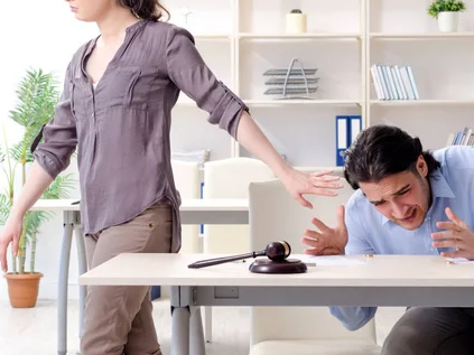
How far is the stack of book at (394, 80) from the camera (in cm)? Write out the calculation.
Opposite edges: (373, 82), (415, 82)
Actual span ≈ 25.6 cm
Apparent span = 415 − 373 = 42 px
Focal length ≈ 950 px
Depth = focal length × actual span ÷ apparent span = 950 × 25.6 ÷ 42 = 579.0 cm
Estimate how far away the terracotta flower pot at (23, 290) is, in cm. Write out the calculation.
Opposite edges: (4, 276), (42, 276)
Actual span ≈ 23.0 cm
Apparent span = 42 − 4 = 38 px
Depth = focal length × actual span ÷ apparent span = 950 × 23.0 ÷ 38 = 575.0 cm
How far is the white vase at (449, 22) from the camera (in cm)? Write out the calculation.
Opposite edges: (437, 20), (458, 20)
Actual span ≈ 13.2 cm
Apparent span = 458 − 437 = 21 px
Depth = focal length × actual span ÷ apparent span = 950 × 13.2 ÷ 21 = 597.1 cm
